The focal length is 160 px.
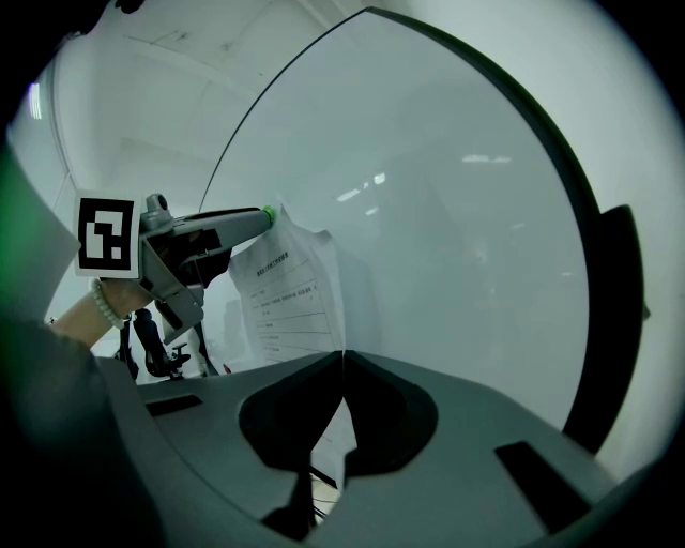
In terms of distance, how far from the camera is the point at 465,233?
0.074 m

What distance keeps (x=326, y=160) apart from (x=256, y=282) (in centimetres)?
16.8

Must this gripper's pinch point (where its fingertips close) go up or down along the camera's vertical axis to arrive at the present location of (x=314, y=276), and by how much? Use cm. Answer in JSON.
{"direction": "up", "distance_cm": 4.8}

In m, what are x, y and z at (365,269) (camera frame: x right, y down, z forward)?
(0.015, -0.002, 0.110)

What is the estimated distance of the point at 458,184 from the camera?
7.5 centimetres

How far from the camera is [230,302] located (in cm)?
29.2

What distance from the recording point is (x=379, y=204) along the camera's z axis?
10.5 cm

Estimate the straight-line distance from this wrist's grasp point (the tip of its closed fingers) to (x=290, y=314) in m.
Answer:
0.076

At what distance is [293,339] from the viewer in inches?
6.26

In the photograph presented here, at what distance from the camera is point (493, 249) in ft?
0.215

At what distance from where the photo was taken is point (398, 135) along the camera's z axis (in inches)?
3.73

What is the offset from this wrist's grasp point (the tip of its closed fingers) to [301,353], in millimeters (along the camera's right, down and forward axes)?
(-36, 30, 44)

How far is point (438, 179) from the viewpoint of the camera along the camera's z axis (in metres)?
0.082

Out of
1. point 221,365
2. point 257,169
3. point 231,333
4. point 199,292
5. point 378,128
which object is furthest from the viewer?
point 221,365

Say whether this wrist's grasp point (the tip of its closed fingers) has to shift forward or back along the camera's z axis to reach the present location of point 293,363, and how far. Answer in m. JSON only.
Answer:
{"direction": "back", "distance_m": 0.022}

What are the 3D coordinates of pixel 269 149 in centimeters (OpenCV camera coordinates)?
(-12.4, -20.2, 21.5)

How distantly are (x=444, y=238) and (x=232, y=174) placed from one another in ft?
1.604

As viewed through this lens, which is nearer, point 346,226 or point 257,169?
point 346,226

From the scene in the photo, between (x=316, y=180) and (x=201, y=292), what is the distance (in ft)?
0.587

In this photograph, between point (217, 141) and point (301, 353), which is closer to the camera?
point (301, 353)

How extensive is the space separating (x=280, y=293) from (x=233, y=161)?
0.451 m

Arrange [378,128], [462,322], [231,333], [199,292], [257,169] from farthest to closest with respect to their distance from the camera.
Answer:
1. [231,333]
2. [257,169]
3. [199,292]
4. [378,128]
5. [462,322]

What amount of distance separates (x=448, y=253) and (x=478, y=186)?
4.3cm

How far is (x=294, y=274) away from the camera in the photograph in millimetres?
158

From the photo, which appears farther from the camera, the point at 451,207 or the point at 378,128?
the point at 378,128

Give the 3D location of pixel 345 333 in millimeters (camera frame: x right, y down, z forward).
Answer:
(1, 51, 128)

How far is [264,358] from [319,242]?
176 millimetres
